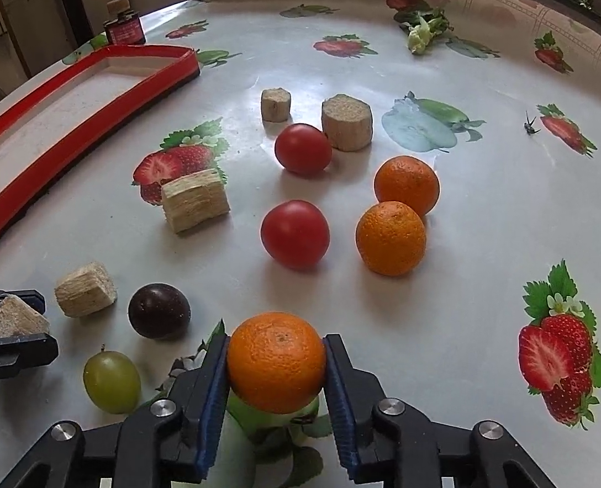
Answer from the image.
- Between the spot at pixel (x=470, y=350) and the small red jar at (x=124, y=28), which is nearer the lens? Answer in a sentence.
- Depth-wise, of the small red jar at (x=124, y=28) and the spot at pixel (x=470, y=350), the nearer is the spot at pixel (x=470, y=350).
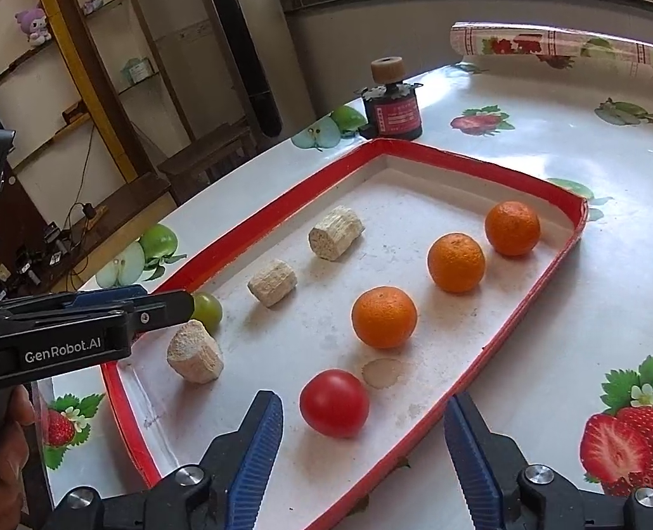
- Between the spot at pixel (x=366, y=313) and the tray at (x=515, y=316), which is nearer the lens? Answer in a sentence.
- Depth-wise, of the tray at (x=515, y=316) and the spot at pixel (x=366, y=313), the nearer is the tray at (x=515, y=316).
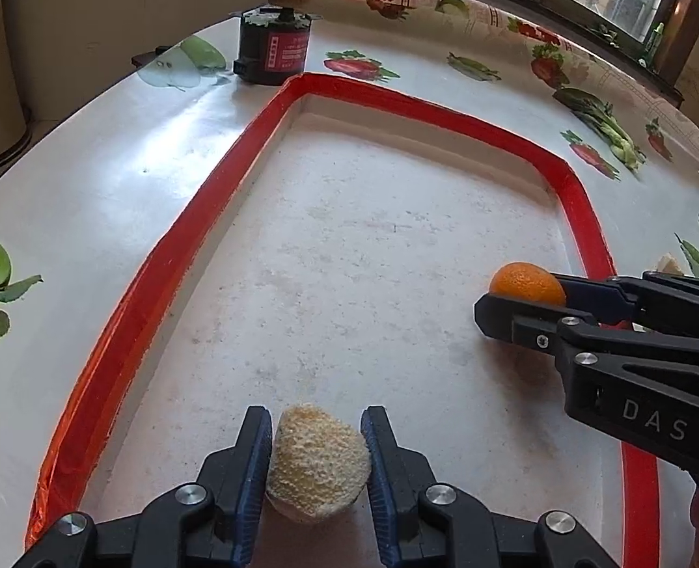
- Between the pale rough fruit at (x=318, y=465) and the spot at pixel (x=161, y=432), which is nearer the lens? Answer in a sentence.
- Depth-wise, of the spot at pixel (x=161, y=432) and the pale rough fruit at (x=318, y=465), the nearer is the pale rough fruit at (x=318, y=465).
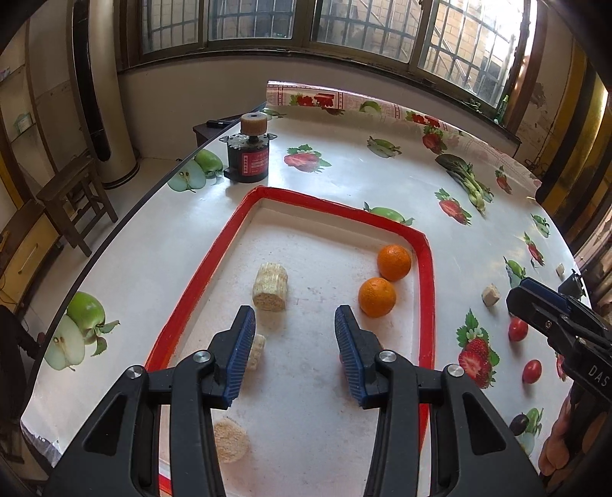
- Between the spot at pixel (x=367, y=145) and the spot at pixel (x=461, y=259), which is nearer the lens? Answer in a sentence.
- Depth-wise, of the spot at pixel (x=461, y=259) and the spot at pixel (x=367, y=145), the nearer is the spot at pixel (x=461, y=259).
